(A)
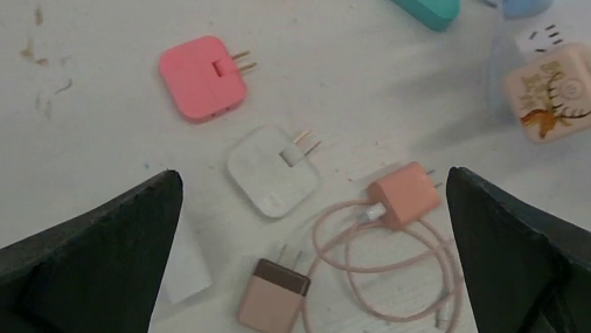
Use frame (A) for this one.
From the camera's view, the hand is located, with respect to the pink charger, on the right.
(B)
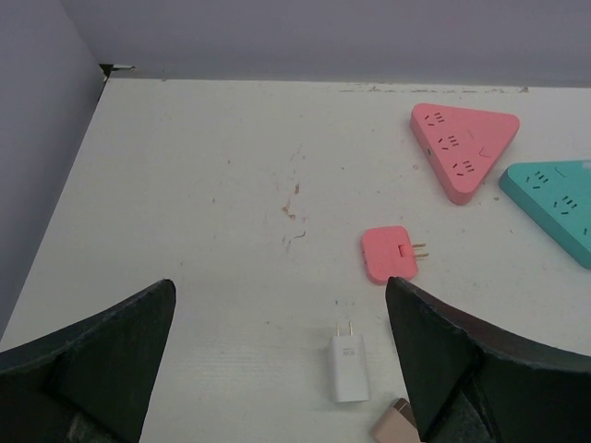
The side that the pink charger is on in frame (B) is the right.
